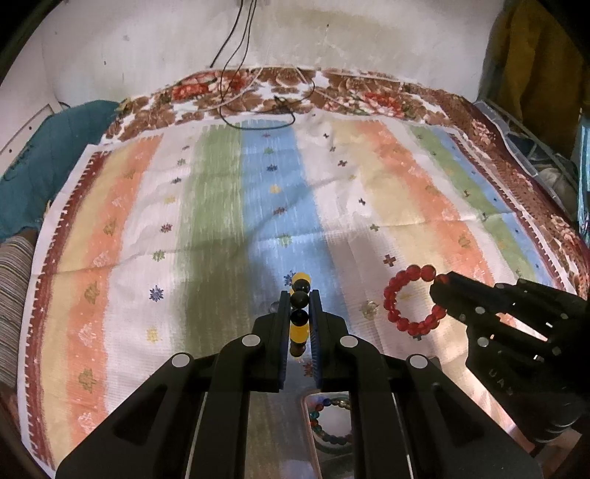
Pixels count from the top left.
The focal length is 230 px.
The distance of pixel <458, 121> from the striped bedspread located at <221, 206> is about 38.8 inches.
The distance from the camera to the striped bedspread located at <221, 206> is 13.6 inches.
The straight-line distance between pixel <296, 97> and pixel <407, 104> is 16.5 inches.
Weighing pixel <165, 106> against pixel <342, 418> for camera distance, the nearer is pixel <342, 418>.
